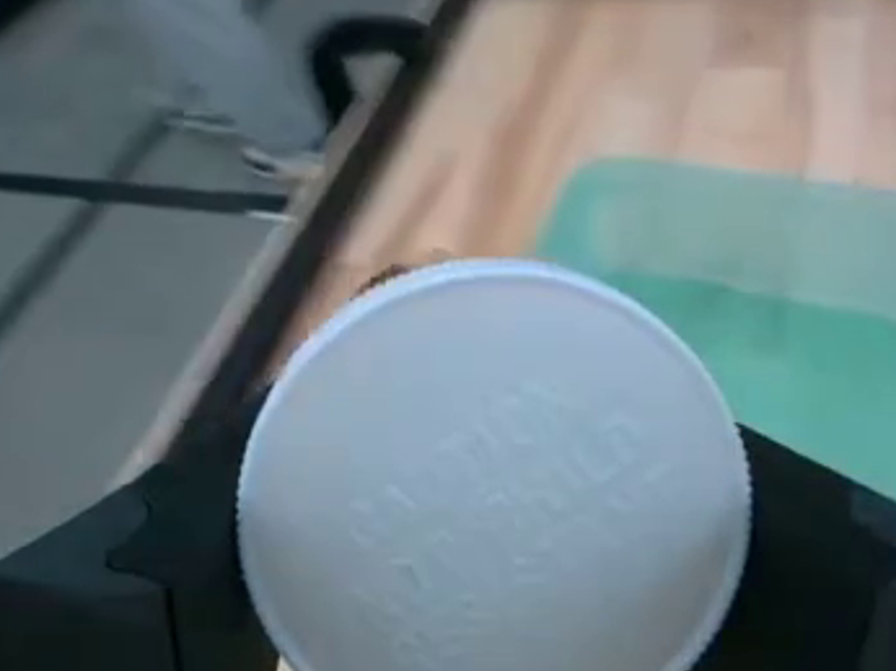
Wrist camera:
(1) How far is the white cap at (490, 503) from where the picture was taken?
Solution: 75 mm
